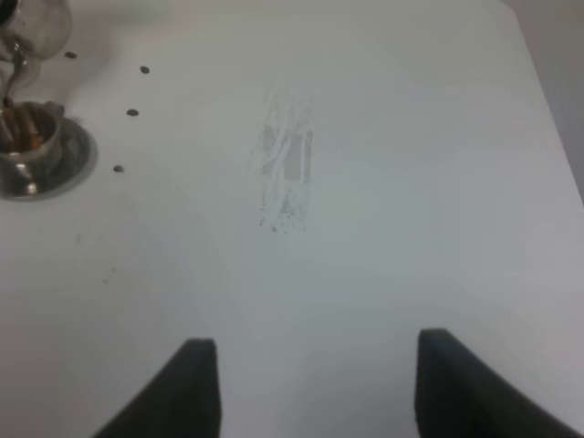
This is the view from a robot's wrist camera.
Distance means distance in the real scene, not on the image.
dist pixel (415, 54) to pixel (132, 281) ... 0.254m.
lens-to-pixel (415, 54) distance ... 0.391m.
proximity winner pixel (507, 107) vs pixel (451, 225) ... Pixel (451, 225).
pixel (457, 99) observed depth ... 0.364m.
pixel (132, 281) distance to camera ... 0.264m.
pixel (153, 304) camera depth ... 0.257m.
